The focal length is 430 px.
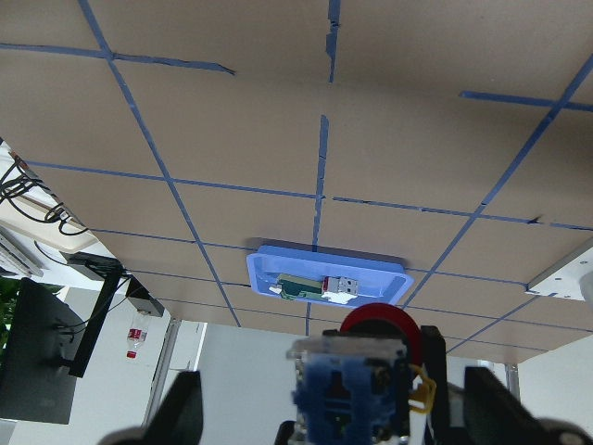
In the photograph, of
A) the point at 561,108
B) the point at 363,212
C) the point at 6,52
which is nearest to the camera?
the point at 561,108

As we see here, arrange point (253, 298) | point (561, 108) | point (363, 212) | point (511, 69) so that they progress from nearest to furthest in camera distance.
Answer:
1. point (511, 69)
2. point (561, 108)
3. point (363, 212)
4. point (253, 298)

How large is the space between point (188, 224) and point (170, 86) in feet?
1.213

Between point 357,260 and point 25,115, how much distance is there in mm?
598

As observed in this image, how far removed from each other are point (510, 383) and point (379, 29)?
5.133ft

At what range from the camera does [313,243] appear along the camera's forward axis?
821 mm

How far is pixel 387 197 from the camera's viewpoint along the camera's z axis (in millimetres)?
640

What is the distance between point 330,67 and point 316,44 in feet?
0.100

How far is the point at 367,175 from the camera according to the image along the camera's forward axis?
1.956 feet

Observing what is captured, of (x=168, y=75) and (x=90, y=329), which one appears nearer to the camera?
(x=168, y=75)

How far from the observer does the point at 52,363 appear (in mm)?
1161

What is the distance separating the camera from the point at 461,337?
50.66 inches

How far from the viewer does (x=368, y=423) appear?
17.7 cm

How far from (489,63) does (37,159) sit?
0.651m

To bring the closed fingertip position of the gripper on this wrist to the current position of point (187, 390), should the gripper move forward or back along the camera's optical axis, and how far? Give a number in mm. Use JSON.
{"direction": "back", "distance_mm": 30}

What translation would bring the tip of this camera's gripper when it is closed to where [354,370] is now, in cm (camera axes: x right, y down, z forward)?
(1.1, 0.1, 1.4)

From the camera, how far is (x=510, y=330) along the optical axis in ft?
3.801

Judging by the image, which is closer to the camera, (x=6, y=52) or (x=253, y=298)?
(x=6, y=52)

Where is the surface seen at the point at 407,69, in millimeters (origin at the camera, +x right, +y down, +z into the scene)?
(105, -149, 427)

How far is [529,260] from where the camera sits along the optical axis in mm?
769

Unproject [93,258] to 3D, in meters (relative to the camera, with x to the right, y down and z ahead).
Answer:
(-0.604, 0.112, 1.239)

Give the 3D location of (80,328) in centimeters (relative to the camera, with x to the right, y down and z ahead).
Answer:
(-69.6, 34.3, 134.3)

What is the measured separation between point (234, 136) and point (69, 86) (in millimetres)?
202

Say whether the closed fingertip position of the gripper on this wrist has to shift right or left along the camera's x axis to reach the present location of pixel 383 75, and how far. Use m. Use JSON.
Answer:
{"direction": "right", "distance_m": 0.072}

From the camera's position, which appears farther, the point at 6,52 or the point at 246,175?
the point at 246,175

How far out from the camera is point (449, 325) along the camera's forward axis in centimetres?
119.3

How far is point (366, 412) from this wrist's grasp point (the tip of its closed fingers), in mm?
29
